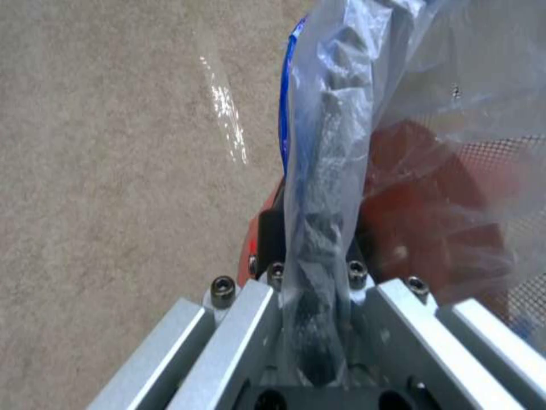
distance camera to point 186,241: 437 mm.
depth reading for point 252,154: 511 mm.
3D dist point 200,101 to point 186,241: 210 mm.
